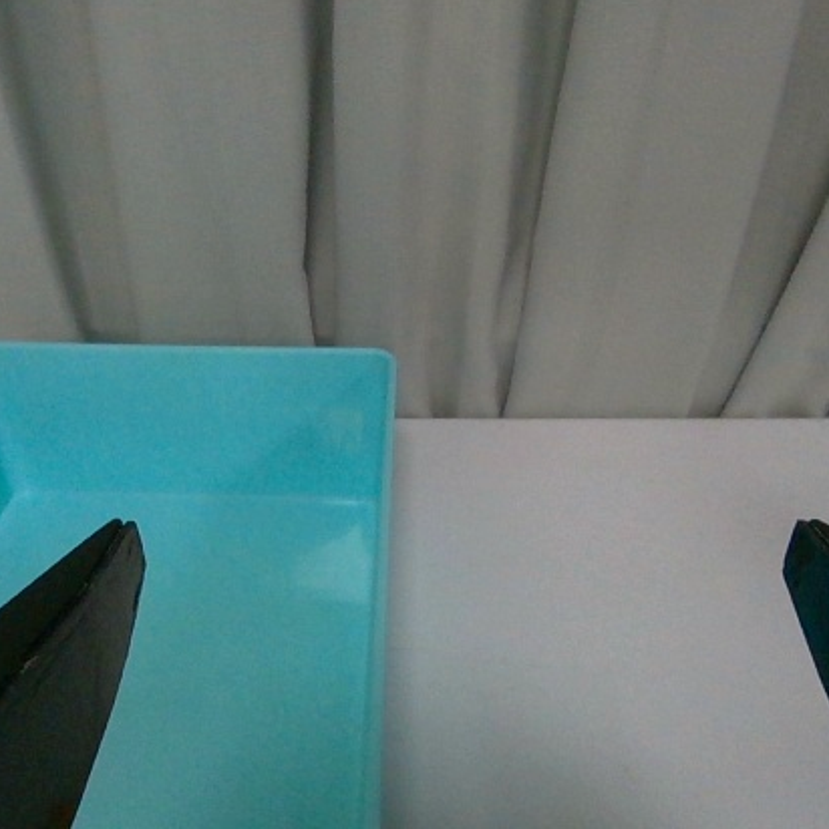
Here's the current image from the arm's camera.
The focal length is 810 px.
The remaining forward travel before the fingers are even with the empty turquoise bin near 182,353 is 298 mm.
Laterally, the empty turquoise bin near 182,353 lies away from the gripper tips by 114 mm to the left.
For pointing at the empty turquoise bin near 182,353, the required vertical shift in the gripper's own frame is down.
